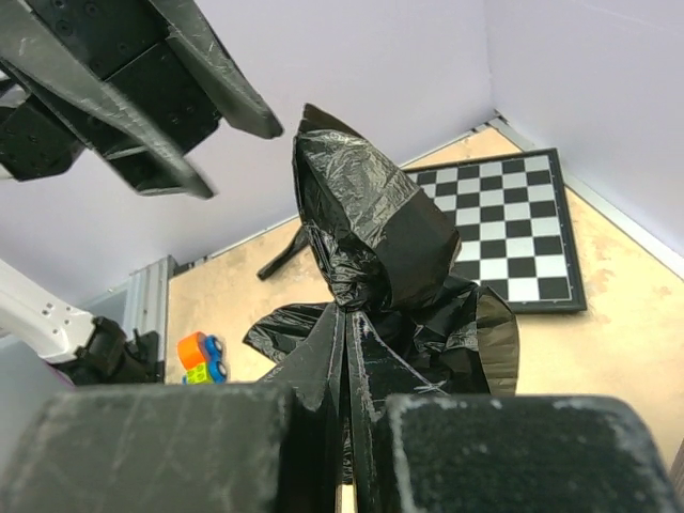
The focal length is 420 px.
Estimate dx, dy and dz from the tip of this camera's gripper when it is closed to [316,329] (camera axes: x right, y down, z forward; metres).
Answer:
(-0.008, 0.001, -0.033)

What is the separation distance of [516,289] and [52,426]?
0.56 meters

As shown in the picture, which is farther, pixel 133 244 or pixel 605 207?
pixel 133 244

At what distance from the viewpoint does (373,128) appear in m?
0.81

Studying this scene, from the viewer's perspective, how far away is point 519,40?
66.5 cm

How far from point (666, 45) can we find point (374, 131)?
47.9 cm

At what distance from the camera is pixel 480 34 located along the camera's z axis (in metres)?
0.75

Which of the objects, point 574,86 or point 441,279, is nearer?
point 441,279

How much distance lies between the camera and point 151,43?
0.20 m

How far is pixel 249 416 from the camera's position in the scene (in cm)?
3.2

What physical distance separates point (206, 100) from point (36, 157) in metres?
0.16

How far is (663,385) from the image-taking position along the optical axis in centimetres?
43.0

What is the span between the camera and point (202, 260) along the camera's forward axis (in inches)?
34.35

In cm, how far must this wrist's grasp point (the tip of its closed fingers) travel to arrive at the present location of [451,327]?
4.2

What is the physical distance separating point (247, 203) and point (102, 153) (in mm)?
652

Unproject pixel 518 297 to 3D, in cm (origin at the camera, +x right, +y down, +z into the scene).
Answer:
(21.2, 4.4, 52.9)

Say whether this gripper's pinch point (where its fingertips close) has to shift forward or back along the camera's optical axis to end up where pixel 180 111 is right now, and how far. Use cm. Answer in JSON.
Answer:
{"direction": "forward", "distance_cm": 7.0}

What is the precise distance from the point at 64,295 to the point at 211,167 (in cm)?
42.6

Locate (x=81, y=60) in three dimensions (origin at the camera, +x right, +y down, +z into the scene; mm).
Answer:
(-123, -93, 190)

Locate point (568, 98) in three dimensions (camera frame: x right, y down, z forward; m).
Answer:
(0.322, -0.243, 0.615)

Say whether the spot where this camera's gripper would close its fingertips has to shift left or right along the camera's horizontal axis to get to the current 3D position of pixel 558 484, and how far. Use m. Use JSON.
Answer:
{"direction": "right", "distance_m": 0.016}

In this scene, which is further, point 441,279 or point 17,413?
point 17,413

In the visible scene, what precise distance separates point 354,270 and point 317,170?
0.04 meters

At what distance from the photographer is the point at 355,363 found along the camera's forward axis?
91 mm

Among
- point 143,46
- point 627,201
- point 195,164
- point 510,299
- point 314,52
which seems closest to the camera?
point 143,46

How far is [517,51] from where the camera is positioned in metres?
0.69

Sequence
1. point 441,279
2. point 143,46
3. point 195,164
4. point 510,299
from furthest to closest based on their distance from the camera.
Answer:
point 195,164 > point 510,299 > point 143,46 > point 441,279
